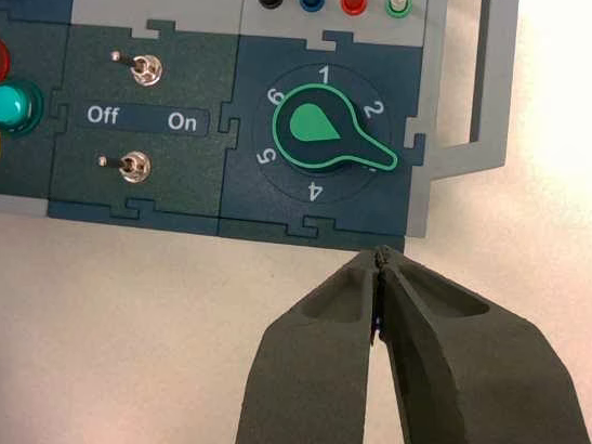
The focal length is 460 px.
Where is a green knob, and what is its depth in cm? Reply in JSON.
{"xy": [312, 129], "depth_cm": 22.5}
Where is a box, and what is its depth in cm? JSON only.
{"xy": [142, 217], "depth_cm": 25.2}
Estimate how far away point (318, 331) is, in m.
0.081
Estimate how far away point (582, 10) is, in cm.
32.5
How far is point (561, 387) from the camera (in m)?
0.071
